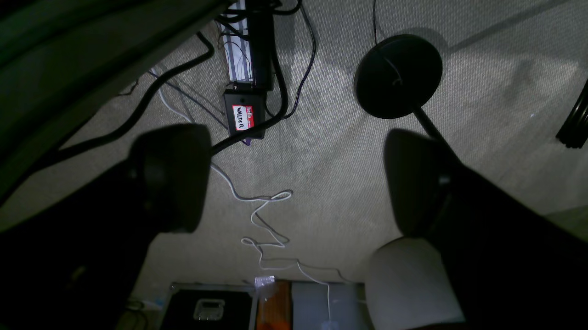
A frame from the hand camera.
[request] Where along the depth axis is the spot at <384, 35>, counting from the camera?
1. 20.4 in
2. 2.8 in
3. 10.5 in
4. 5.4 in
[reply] 1
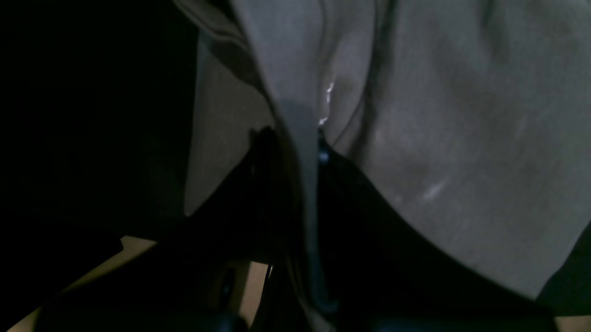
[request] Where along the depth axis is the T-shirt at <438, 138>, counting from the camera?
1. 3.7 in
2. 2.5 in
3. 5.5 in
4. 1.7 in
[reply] 3
